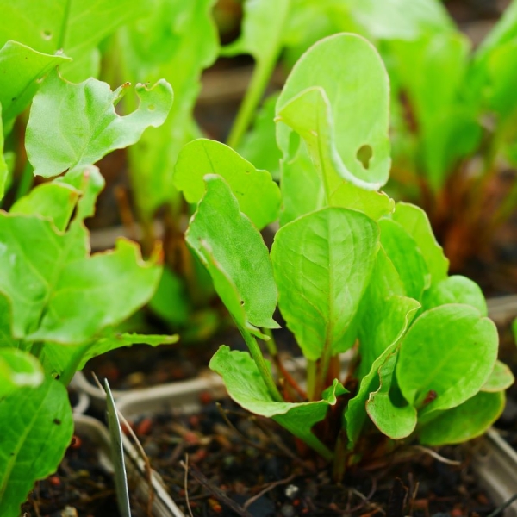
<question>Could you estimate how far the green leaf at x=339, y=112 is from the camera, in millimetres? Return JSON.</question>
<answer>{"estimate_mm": 306}</answer>
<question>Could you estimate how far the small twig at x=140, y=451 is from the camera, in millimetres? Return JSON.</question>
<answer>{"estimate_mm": 328}</answer>
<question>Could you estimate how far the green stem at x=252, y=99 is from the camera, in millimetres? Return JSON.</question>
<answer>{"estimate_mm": 443}</answer>
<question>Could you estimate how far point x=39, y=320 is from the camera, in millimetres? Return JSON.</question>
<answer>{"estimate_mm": 256}</answer>
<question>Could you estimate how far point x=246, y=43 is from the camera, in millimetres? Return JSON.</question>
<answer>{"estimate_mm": 423}</answer>
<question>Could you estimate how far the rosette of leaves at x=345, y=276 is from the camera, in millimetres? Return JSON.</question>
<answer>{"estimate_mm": 285}</answer>
